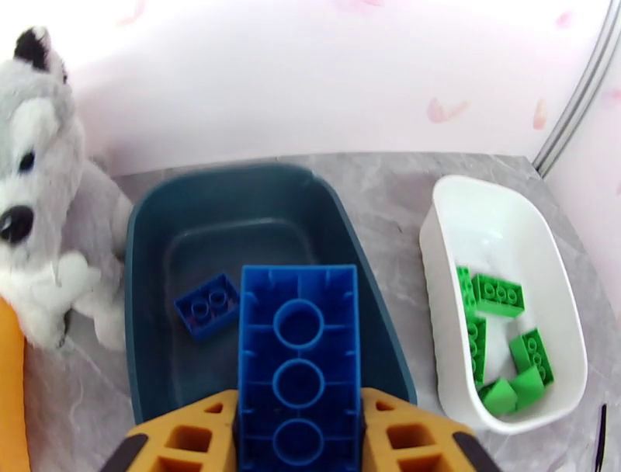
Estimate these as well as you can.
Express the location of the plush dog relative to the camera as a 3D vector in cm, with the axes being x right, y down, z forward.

(-12.3, -1.6, 13.6)

